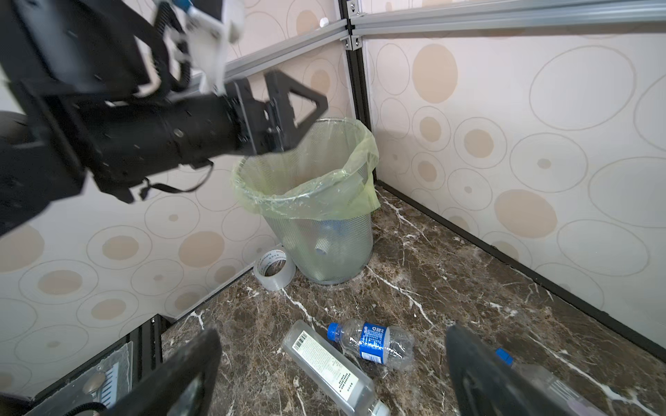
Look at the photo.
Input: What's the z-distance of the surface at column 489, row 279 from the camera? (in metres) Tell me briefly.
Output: The surface at column 489, row 279 appears at a camera distance of 0.483 m.
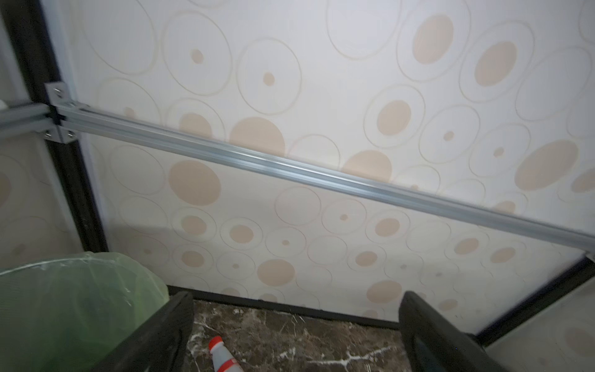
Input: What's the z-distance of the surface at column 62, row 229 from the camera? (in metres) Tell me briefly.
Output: The surface at column 62, row 229 appears at a camera distance of 0.422 m.
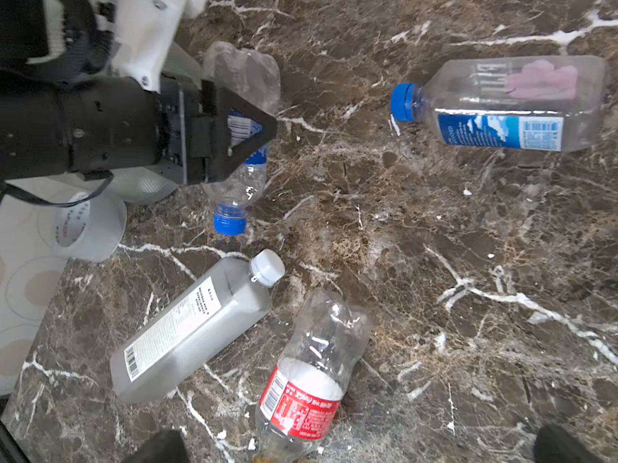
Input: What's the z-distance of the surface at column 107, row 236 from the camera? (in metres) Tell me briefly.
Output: The surface at column 107, row 236 appears at a camera distance of 0.548 m.
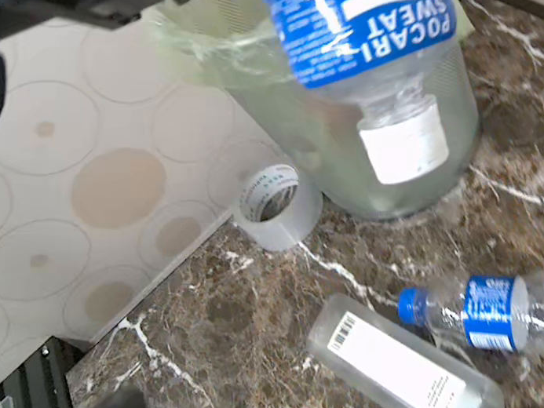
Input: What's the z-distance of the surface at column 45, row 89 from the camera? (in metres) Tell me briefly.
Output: The surface at column 45, row 89 appears at a camera distance of 0.613 m.
